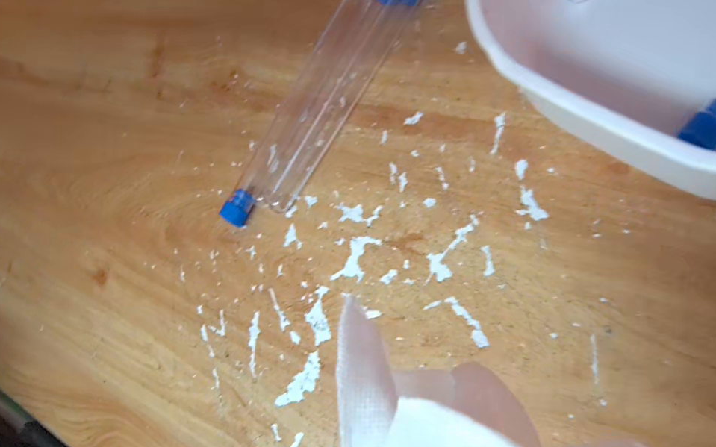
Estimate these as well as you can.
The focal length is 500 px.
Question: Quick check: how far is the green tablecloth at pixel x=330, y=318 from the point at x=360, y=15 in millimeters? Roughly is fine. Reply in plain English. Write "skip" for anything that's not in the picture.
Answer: skip

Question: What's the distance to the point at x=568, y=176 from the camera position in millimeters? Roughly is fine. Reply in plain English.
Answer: Roughly 238 mm from the viewpoint.

